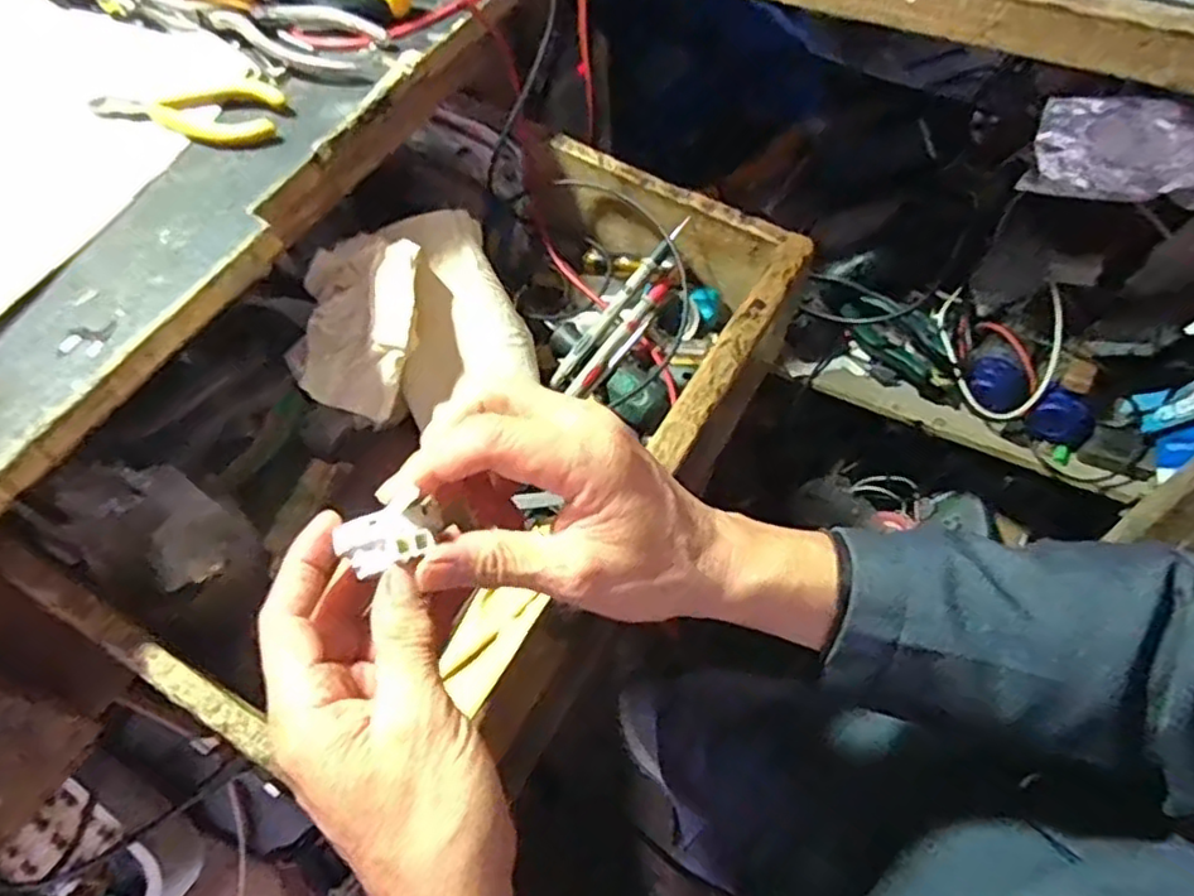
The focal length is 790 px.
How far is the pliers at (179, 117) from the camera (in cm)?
40.2
